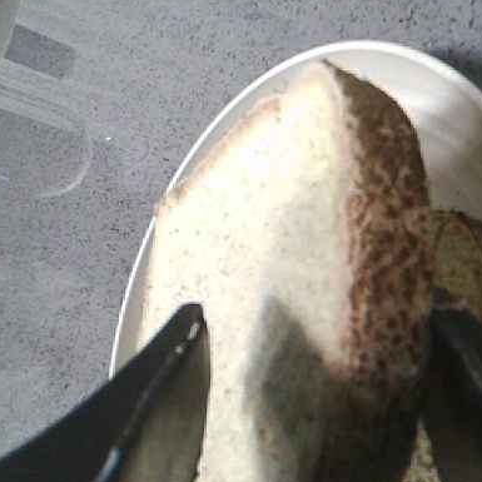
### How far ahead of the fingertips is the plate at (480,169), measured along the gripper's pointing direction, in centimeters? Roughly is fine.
6 cm

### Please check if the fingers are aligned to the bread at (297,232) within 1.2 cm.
No

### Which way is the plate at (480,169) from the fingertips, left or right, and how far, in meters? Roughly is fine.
Right 0.04 m

